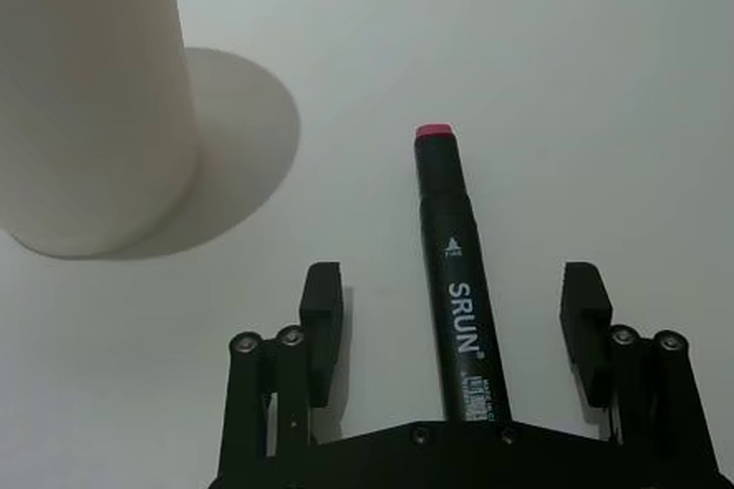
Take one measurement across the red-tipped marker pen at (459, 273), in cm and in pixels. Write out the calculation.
Actual size ≈ 1.4 cm
Opposite edges: (429, 279), (483, 269)
Size in pixels = √((483 − 429)² + (279 − 269)²) = 55 px
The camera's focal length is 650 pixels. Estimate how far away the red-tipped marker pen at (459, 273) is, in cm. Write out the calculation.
Depth = focal length × actual size ÷ size in pixels = 650 × 1.4 ÷ 55 = 16.5 cm
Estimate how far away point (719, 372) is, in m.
0.169
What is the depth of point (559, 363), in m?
0.169
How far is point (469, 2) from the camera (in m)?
0.266
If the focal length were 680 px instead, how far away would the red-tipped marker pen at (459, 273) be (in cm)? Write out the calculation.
Depth = focal length × actual size ÷ size in pixels = 680 × 1.4 ÷ 55 = 17.3 cm
